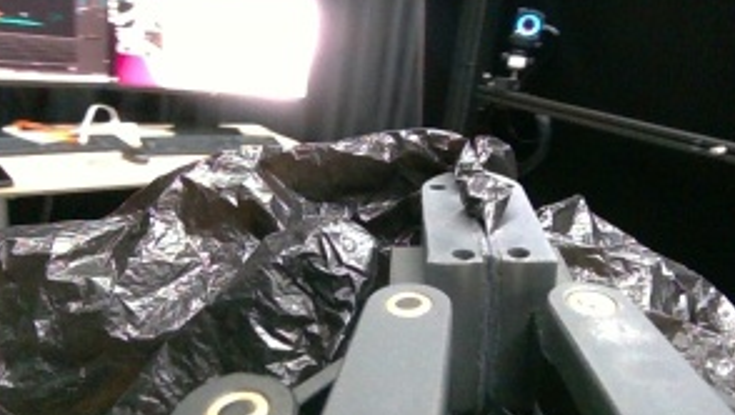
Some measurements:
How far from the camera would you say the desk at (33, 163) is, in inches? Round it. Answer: Maybe 53 inches.
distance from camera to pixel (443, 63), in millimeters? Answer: Estimated at 1524 millimeters.
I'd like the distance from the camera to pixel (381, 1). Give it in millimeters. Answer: Somewhere near 2346 millimeters.
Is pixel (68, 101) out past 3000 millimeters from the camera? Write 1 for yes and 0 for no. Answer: 0
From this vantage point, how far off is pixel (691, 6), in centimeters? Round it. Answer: It's roughly 111 centimeters from the lens.
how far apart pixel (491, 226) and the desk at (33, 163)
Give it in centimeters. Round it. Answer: About 150 centimeters apart.
